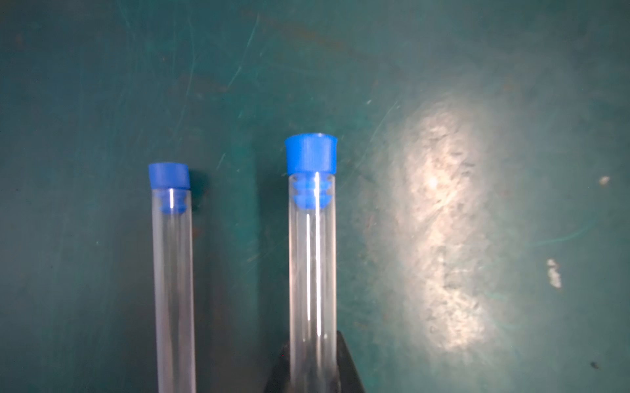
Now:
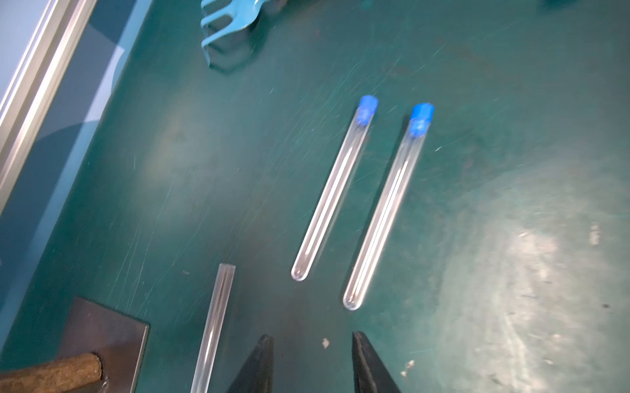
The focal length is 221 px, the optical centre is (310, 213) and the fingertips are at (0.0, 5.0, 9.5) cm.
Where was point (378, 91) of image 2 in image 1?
[184, 135]
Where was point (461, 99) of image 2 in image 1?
[320, 114]
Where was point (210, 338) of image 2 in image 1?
out of view
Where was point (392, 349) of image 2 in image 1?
out of view
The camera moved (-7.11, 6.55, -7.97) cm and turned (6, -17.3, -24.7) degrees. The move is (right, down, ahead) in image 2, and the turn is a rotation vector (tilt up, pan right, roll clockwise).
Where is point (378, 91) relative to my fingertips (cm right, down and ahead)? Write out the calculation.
Same point in image 1: (184, 135)
Lens distortion: small
With the camera's turn undone = (184, 135) rotated by (-6, 17.3, 24.7) degrees = (295, 139)
Disparity in x = 295 - 378 = -83 px
Pixels from centre = 295 - 310 = -15 px
Depth = (focal length * move right - pixels from centre * move ahead) / disparity = (221 * (-7.11) - (-15) * (-7.97)) / (-83) = (-1571.31 - 119.55) / (-83) = -1690.86 / (-83) = 20.4 cm
Right of the camera ≈ 6.3 cm
Down from the camera ≈ -10.6 cm
From the fingertips = (right, down, depth) - fingertips = (6.3, -10.6, 20.4) - (0.0, 5.0, 9.5) = (6.3, -15.6, 10.9) cm
Would the fingertips close on that exact spot? no
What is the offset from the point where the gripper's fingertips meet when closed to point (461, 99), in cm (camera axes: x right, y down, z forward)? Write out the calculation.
Same point in image 1: (320, 114)
Lens distortion: small
With the camera's turn undone = (320, 114) rotated by (-6, 17.3, 24.7) degrees = (425, 161)
Disparity in y = 161 - 99 = 62 px
Pixels from centre = 161 - 213 = -52 px
Depth = (focal length * move down - pixels from centre * move ahead) / disparity = (221 * 6.55 - (-52) * (-7.97)) / 62 = (1447.55 - 414.44) / 62 = 1033.11 / 62 = 16.7 cm
Right of the camera ≈ 11.3 cm
Down from the camera ≈ -8.2 cm
From the fingertips = (right, down, depth) - fingertips = (11.3, -8.2, 16.7) - (0.0, 5.0, 9.5) = (11.3, -13.2, 7.2) cm
Would the fingertips close on that exact spot? no
